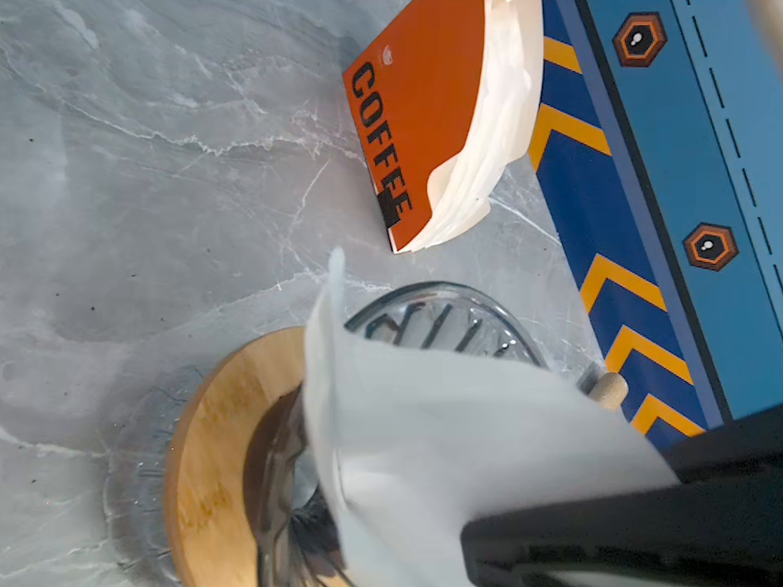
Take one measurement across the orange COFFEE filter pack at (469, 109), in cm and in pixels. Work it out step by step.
Physical size ≈ 11.4 cm
Edges: (384, 30), (520, 156)
Apparent size = √((520 − 384)² + (156 − 30)²) = 185 px
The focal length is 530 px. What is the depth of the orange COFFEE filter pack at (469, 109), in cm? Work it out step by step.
Distance from the camera = focal length × physical size ÷ apparent size = 530 × 11.4 ÷ 185 = 32.7 cm
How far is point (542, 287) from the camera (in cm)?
50.3
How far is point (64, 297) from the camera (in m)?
0.24
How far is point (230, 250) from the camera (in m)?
0.30
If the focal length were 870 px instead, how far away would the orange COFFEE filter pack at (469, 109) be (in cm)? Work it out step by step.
Distance from the camera = focal length × physical size ÷ apparent size = 870 × 11.4 ÷ 185 = 53.6 cm
